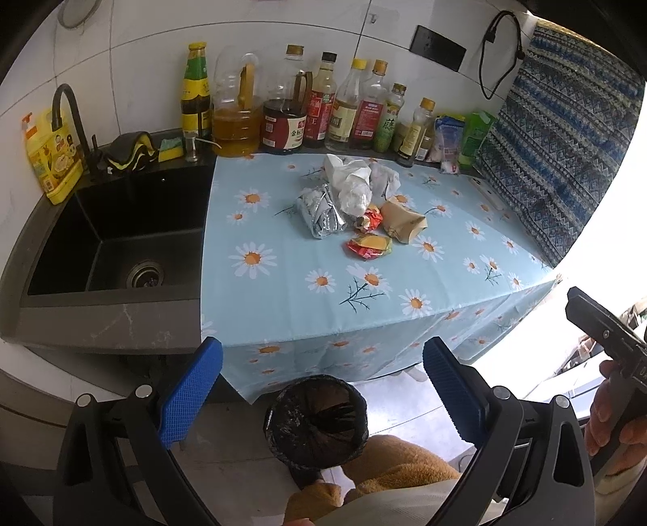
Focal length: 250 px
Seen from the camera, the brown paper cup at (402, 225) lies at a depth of 401 mm.
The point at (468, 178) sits 683 mm from the camera.
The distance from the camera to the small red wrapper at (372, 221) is 388 mm.
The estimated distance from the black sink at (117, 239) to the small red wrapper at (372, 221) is 661 mm.
